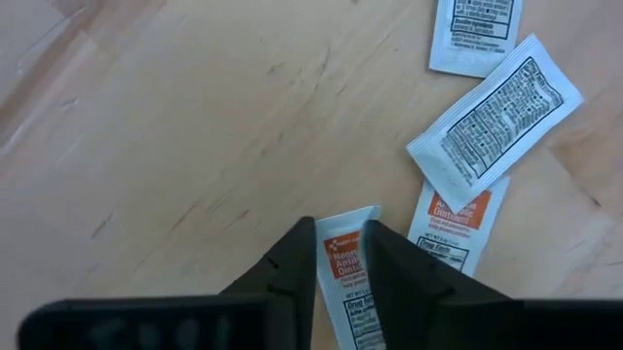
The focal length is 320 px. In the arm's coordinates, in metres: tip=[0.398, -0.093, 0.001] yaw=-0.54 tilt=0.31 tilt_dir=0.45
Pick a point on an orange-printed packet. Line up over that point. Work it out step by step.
Orange-printed packet: at (343, 264)
Spot straight below the gripper: (342, 232)
Offset right in the picture ≈ 0.001 m
Offset up in the picture ≈ -0.013 m
Picture right, in the arm's axes = (cos(yaw), sin(yaw)) = (cos(-0.54), sin(-0.54)) = (0.858, -0.514)
Picture up, in the arm's axes = (-sin(yaw), cos(yaw)) = (0.514, 0.858)
Move = offset right × picture right + offset up × picture up = 0.001 × (0.858, -0.514) + (-0.013) × (0.514, 0.858) = (-0.006, -0.012) m
Target = tip + move = (0.398, -0.093) + (-0.006, -0.012) = (0.392, -0.105) m
Length of the move = √((-0.006)² + (-0.012)²) = 0.013 m
Lined up already (within 0.02 m)? 0.013 < 0.02, so yes
